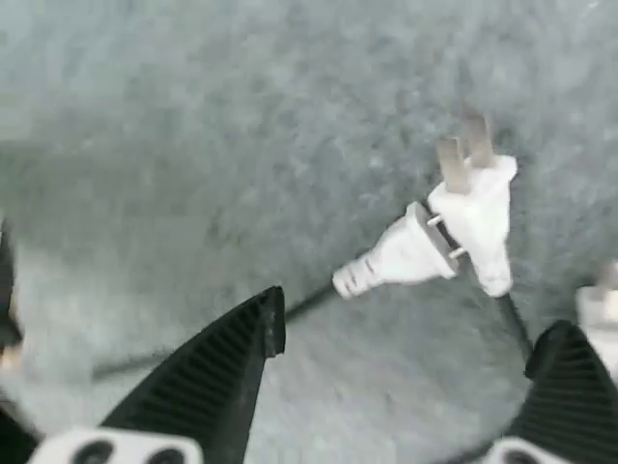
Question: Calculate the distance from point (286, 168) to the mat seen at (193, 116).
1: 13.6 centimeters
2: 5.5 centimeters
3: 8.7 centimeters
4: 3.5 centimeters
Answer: 4: 3.5 centimeters

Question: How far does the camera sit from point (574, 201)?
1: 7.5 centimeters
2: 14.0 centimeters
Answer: 2: 14.0 centimeters

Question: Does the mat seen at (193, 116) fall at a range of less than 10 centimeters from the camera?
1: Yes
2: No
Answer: 2: No

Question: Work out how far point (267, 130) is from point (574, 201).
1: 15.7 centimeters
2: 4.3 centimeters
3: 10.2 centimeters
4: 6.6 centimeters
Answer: 3: 10.2 centimeters

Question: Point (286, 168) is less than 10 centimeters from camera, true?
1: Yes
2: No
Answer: 2: No

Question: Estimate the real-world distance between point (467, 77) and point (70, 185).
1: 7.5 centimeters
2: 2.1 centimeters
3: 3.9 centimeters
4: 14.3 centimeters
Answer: 4: 14.3 centimeters

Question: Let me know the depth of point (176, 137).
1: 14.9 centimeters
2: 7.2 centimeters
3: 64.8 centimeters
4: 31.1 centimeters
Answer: 1: 14.9 centimeters

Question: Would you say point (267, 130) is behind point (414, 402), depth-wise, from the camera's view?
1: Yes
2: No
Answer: 2: No

